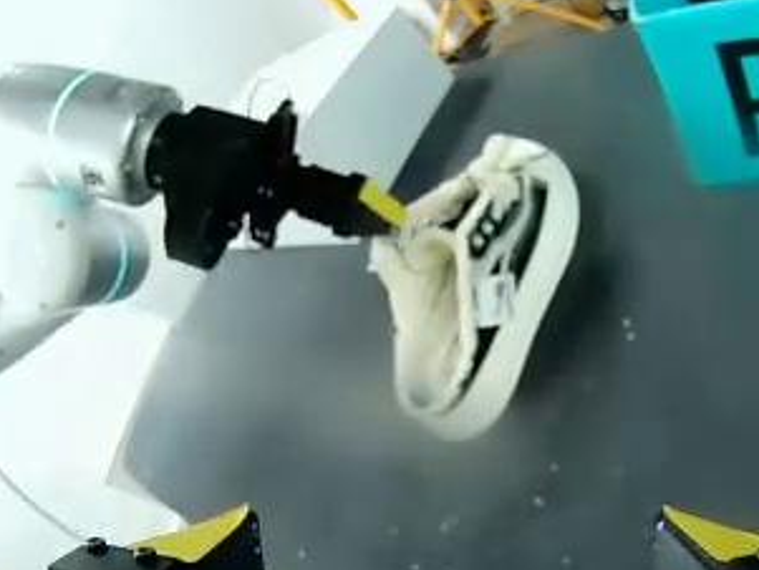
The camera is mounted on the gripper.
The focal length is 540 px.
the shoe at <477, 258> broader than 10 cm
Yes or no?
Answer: yes
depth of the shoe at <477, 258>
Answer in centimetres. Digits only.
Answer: 36.3
